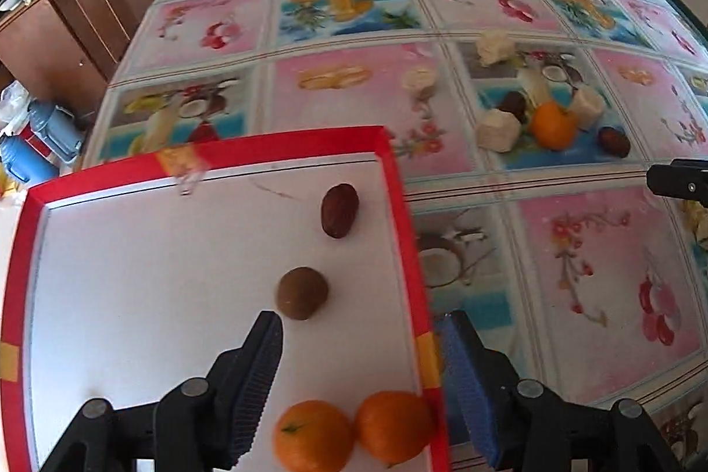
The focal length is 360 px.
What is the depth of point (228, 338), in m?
0.167
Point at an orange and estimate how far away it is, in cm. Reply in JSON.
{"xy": [314, 437], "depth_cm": 12.2}
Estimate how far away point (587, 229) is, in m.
0.191
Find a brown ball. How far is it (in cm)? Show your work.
Pixel: (301, 296)
Endpoints: (283, 275), (317, 309)
Size in pixels = sqrt((317 - 283)**2 + (309 - 275)**2) = 48 px
True size ~ 2.3 cm
Distance from the camera = focal length * true size / size in pixels = 360 * 2.3 / 48 = 17.2 cm
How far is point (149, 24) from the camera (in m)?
0.291
